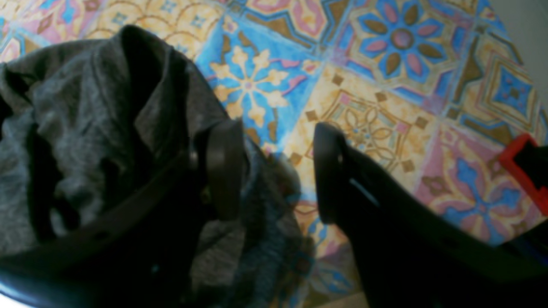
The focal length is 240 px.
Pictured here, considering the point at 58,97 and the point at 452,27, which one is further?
the point at 452,27

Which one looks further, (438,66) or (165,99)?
(438,66)

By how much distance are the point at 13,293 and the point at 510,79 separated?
274 millimetres

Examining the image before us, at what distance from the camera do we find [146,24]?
0.612 ft

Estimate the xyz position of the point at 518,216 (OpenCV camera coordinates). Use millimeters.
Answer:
(165, 42, 155)

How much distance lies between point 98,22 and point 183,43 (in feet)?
0.243

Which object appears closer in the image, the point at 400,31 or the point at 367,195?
the point at 367,195

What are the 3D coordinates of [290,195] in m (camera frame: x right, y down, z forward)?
(0.011, 0.028, 0.160)

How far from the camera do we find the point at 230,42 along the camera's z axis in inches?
7.17

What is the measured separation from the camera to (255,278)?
12.4cm

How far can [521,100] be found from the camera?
17.2 centimetres

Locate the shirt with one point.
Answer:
(86, 128)

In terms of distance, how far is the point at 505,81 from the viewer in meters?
0.175

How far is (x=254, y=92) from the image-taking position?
17.4 centimetres

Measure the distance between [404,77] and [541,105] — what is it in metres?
0.105

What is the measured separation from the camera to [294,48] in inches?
7.14

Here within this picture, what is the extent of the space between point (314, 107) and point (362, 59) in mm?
54

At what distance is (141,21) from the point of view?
187 mm
